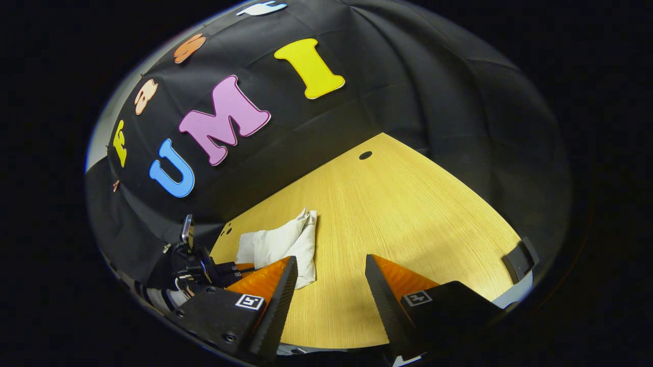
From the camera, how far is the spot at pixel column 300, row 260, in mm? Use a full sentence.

The distance from the camera to the spot at pixel column 300, row 260 is 328 mm.

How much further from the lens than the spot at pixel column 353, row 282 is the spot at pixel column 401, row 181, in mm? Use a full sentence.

How much farther the spot at pixel column 401, row 181 is than the spot at pixel column 353, row 282 from the camera: 144 mm.

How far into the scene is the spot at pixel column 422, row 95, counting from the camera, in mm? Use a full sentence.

The distance from the camera to the spot at pixel column 422, row 95 comes out to 458 mm.

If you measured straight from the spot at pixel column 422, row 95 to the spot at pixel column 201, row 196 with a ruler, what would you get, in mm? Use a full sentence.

The straight-line distance between the spot at pixel column 422, row 95 and the spot at pixel column 201, row 196 is 1227 mm.

